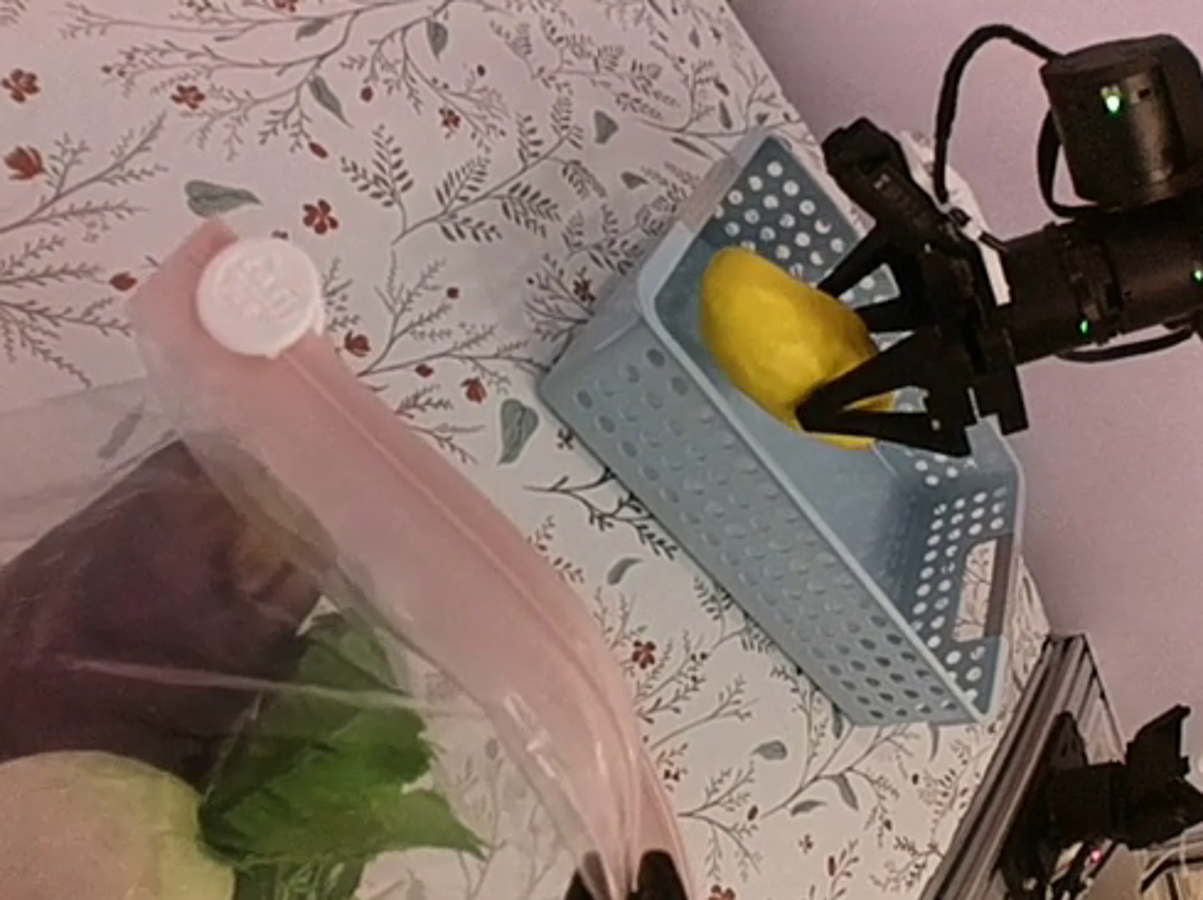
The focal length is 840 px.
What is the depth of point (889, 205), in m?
0.303
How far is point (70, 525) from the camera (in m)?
0.229
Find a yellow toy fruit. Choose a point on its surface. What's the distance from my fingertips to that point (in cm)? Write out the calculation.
Where the fingertips would meet: at (624, 891), depth ~ 9.3 cm
Yellow toy fruit: at (781, 335), depth ~ 35.9 cm
Ahead = object depth - fingertip depth = 35.9 - 9.3 = 26.6 cm
Right of the fingertips ~ 6.9 cm
Down from the fingertips ~ -10.5 cm
Distance = sqrt(ahead**2 + right**2 + down**2) = sqrt(26.6**2 + 6.9**2 + (-10.5)**2) = 29.4 cm
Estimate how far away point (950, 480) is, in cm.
54.8
